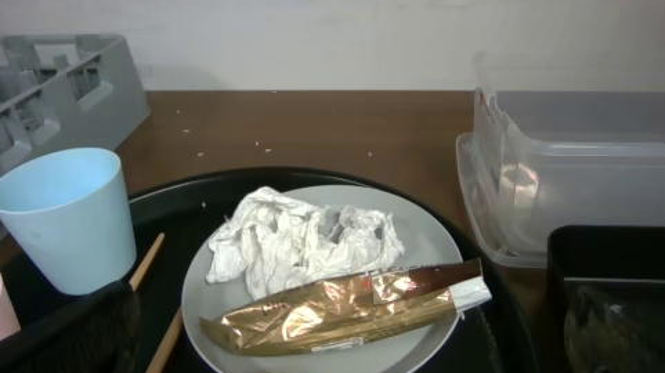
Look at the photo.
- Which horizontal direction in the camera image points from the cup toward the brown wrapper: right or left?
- Right.
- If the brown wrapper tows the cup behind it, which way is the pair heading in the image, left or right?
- Right.
